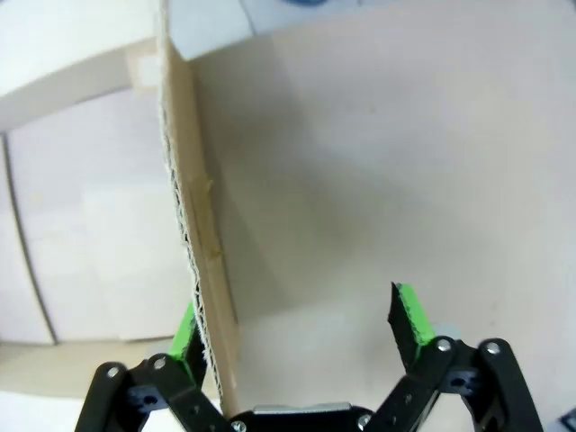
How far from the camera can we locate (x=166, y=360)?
0.09m

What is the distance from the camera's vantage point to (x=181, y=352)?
0.321 ft

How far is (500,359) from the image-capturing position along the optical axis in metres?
0.08

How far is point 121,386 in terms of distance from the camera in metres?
0.08

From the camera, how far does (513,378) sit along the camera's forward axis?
0.07 meters

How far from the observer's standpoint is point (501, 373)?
73mm

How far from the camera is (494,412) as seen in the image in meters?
0.07
